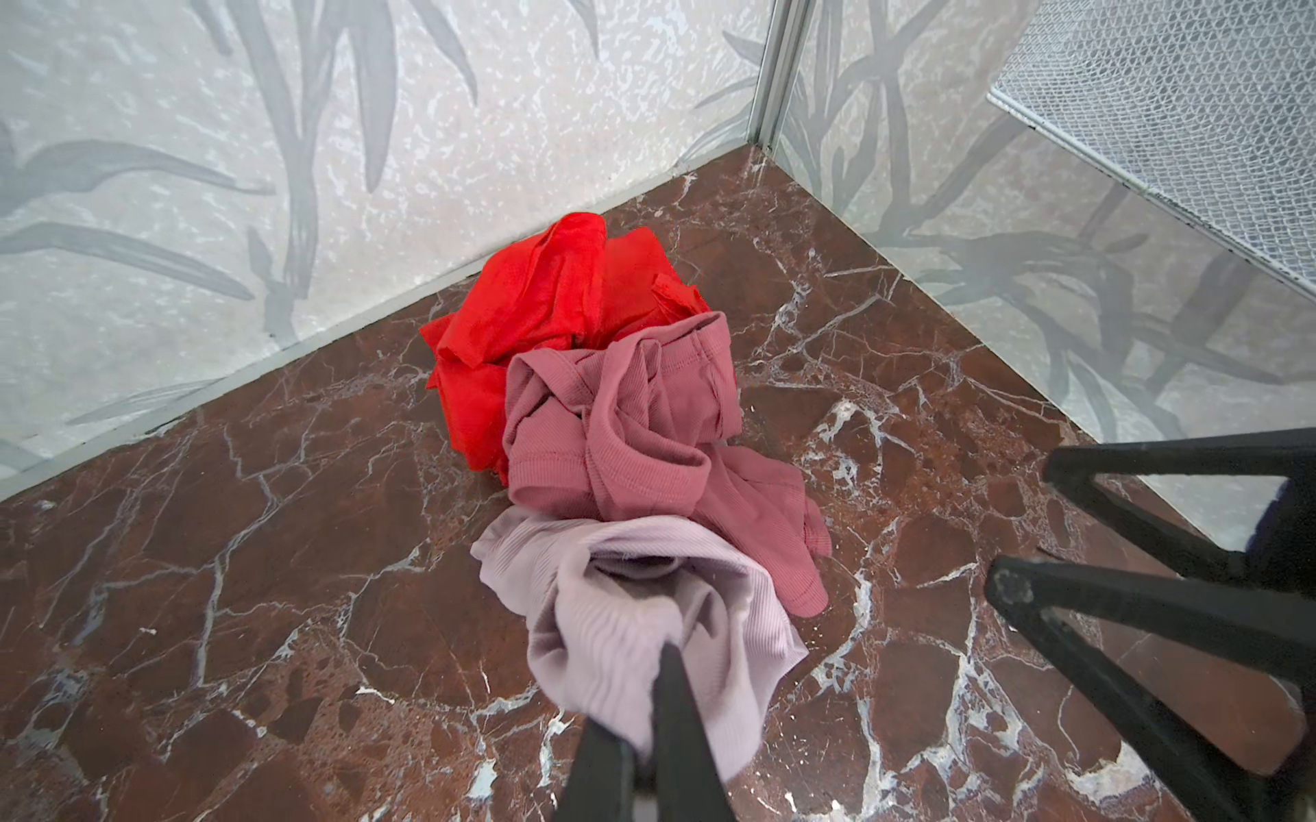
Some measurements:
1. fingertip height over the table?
10.4 inches
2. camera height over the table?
14.6 inches
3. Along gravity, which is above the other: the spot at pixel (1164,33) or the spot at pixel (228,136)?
the spot at pixel (1164,33)
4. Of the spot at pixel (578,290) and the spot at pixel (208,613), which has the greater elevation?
the spot at pixel (578,290)
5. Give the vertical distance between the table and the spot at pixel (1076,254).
3.1 inches
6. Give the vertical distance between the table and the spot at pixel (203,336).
1.0 inches
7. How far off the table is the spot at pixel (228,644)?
0.0 inches
